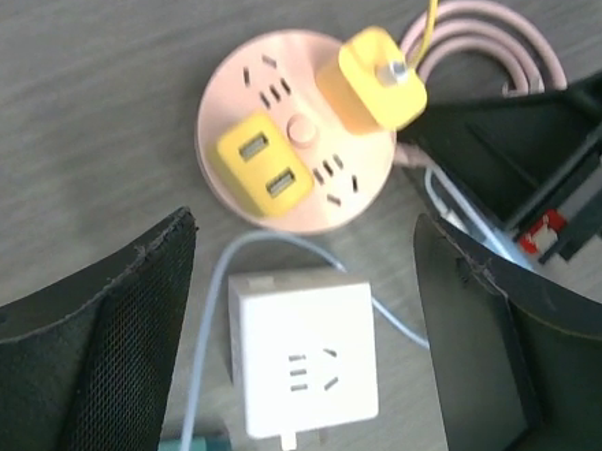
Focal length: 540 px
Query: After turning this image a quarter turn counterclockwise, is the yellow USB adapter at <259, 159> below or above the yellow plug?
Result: Below.
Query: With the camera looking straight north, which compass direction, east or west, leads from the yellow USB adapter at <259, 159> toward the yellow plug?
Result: East.
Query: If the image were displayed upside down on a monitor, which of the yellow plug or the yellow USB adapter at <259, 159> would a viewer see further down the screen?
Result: The yellow plug.
